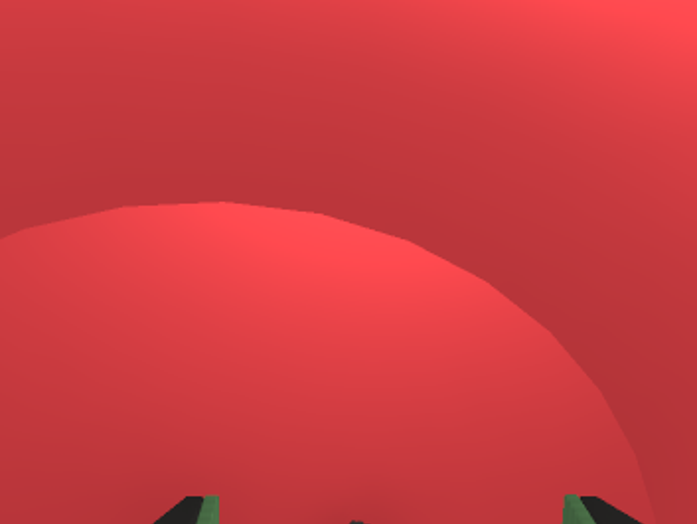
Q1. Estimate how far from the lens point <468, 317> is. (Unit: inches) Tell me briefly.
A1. Approximately 5.2in.

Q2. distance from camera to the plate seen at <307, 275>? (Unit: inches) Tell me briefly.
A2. About 5.0in from the camera.

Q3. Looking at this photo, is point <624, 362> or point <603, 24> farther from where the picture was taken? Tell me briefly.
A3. Point <624, 362> is the more distant one.

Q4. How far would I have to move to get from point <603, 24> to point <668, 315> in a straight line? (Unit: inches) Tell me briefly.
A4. That's roughly 1.8in.

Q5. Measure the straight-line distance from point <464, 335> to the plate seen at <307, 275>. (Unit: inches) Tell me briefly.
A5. Best guess: 1.0in.

